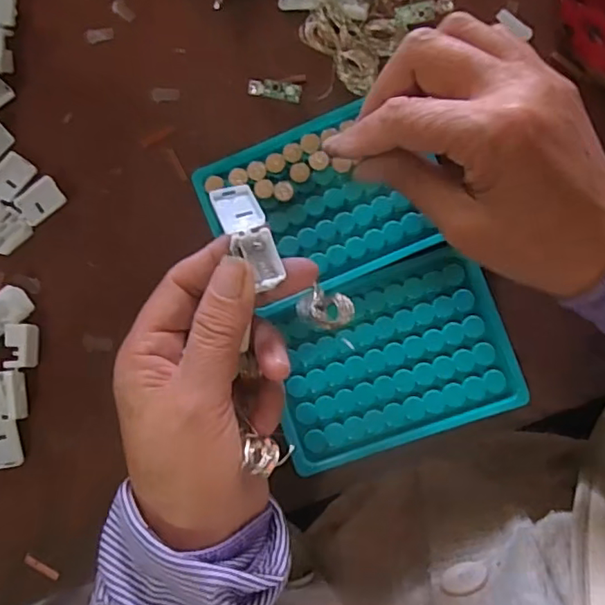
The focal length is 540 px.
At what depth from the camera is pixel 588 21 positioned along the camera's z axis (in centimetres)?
31.1

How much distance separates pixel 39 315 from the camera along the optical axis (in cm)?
33.2

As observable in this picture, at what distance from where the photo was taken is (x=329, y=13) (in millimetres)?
326

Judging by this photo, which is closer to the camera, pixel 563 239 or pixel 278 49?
pixel 563 239

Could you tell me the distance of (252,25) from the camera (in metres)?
0.336

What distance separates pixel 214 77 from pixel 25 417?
23.6 centimetres

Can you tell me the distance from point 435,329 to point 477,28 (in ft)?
0.497

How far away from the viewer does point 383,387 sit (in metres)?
0.306

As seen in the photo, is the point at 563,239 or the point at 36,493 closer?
the point at 563,239

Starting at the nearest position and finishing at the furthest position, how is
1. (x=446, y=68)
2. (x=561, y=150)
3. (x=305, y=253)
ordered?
1. (x=561, y=150)
2. (x=446, y=68)
3. (x=305, y=253)

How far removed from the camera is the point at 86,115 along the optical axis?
1.104ft

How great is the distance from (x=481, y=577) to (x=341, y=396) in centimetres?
11.8

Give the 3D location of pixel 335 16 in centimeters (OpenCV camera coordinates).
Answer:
(2.0, -17.0, 32.6)

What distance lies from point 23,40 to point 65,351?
0.202 meters

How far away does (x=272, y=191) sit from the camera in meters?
0.311

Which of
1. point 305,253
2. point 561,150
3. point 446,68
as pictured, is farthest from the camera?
point 305,253

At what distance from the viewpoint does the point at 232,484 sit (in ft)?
0.747

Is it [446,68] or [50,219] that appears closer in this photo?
[446,68]

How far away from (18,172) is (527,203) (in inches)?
11.55

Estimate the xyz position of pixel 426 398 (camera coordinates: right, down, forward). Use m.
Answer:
(0.069, 0.053, 0.303)

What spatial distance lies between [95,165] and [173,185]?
0.160ft

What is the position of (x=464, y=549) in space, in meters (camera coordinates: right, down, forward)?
(0.092, 0.140, 0.310)

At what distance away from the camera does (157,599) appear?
21.5cm
